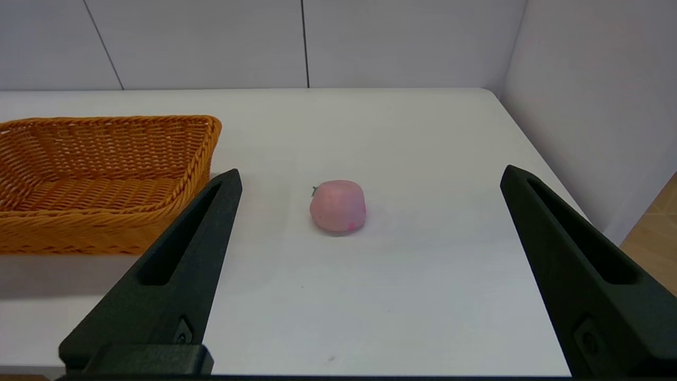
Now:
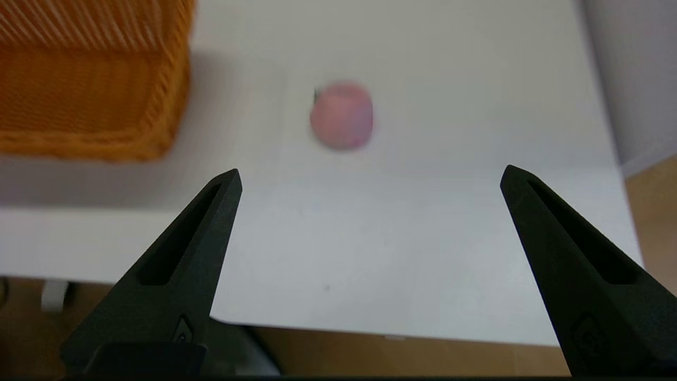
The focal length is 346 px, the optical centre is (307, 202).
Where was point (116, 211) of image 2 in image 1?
hidden
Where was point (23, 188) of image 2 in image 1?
[31, 285]
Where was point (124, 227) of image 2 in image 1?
hidden
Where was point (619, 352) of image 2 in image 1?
on the gripper
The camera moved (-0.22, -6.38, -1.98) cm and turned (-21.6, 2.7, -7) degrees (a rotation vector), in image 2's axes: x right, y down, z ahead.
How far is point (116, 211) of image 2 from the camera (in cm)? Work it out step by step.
In image 1: hidden, so can't triangulate
Depth ≈ 35.7 cm
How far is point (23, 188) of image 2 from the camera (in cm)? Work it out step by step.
In image 1: (31, 285)
Lens distortion: too large to triangulate
Depth ≈ 35.8 cm
